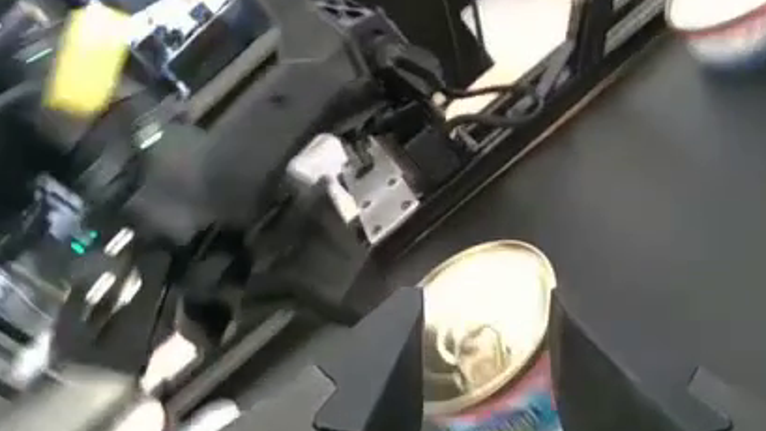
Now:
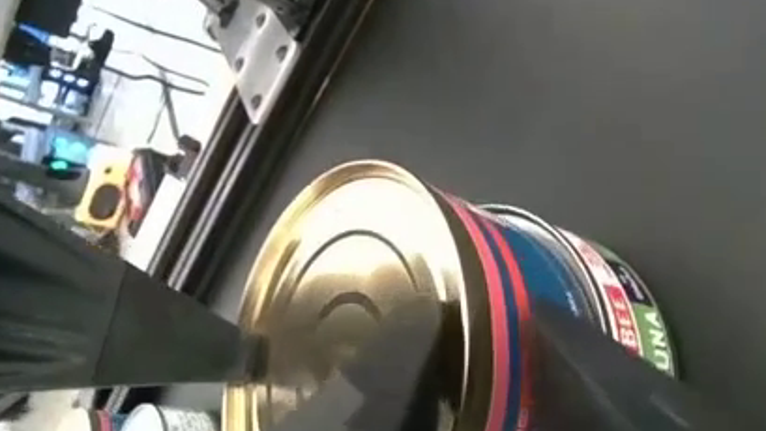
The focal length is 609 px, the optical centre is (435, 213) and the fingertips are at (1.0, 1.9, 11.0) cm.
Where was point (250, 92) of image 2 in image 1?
[371, 222]
